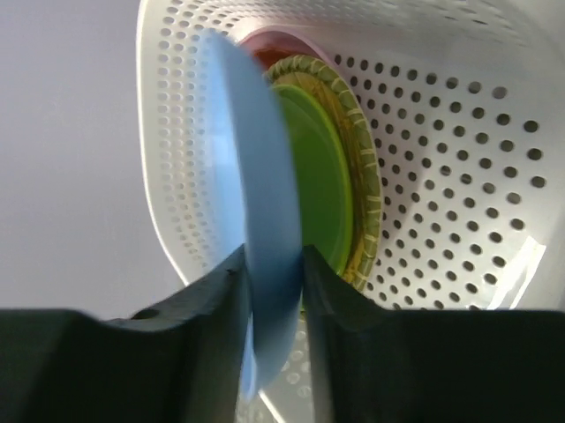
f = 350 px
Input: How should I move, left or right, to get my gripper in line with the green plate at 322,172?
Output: right
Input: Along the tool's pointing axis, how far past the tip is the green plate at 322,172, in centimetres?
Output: 5.5
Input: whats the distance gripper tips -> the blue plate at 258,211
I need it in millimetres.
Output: 33
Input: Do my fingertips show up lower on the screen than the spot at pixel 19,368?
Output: no
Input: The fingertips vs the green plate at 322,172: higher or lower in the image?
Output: lower
